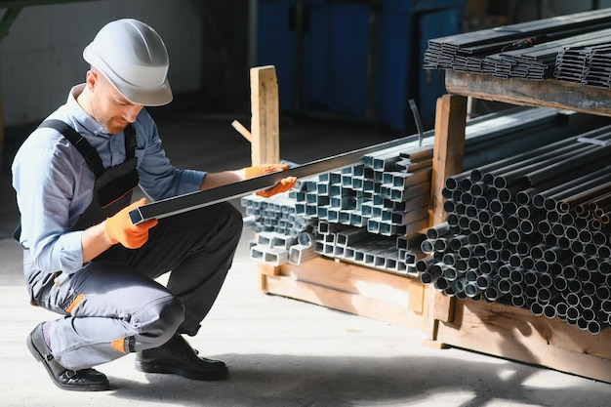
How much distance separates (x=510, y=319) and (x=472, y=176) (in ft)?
2.26

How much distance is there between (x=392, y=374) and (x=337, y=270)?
30.6 inches

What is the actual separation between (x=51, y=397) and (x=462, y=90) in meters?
2.17

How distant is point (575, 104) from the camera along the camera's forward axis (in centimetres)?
379

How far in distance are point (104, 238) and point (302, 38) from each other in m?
6.38

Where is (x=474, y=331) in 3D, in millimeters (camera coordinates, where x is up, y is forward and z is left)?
(-595, 4344, -788)

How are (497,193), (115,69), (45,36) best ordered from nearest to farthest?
(115,69) → (497,193) → (45,36)

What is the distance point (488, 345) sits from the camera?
4.33 m

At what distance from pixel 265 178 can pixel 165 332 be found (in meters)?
0.75

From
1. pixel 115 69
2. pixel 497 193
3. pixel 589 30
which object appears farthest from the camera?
pixel 589 30

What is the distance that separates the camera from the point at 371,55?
9094 mm

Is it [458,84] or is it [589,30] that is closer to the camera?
[458,84]

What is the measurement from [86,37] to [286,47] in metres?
2.00

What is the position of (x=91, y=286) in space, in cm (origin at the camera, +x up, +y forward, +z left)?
(-32, 361, 83)

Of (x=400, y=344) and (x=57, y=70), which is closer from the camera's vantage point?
(x=400, y=344)

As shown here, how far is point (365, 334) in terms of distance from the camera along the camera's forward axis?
4.58 m

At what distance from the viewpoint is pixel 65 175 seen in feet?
11.4

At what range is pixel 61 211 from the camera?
3484 mm

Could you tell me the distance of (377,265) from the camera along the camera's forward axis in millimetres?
4488

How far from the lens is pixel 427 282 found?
13.8ft

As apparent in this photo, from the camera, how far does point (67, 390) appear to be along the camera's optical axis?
12.6ft

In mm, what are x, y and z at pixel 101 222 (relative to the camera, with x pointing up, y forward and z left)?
(-74, 3729, 813)

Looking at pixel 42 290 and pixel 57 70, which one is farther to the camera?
pixel 57 70
